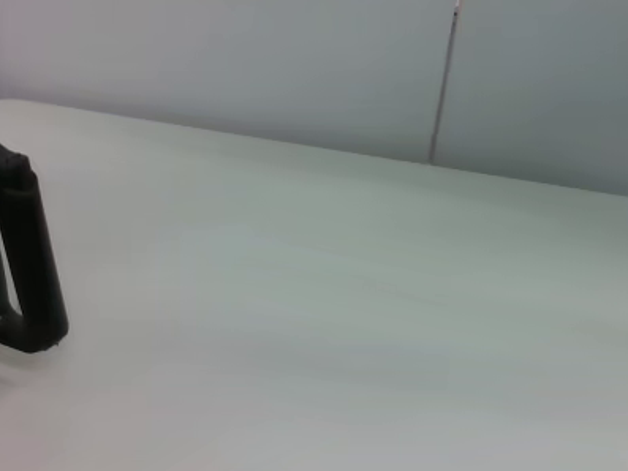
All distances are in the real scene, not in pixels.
The Euclidean distance from the point at <606, 402> to the point at <320, 89> measures 42.2 cm.
Seen from the camera, the point at <320, 89> lies at a depth of 83.9 cm.
When the point at <304, 296> and the point at <342, 465> are compared by camera distance, the farther is the point at <304, 296>.
distance from the point at <394, 346> to the point at <310, 308> is roughly 5.8 cm
Judging by eye, the point at <310, 308> is 56.3 cm from the camera.
The camera sees the point at <394, 346> at a depth of 53.4 cm.
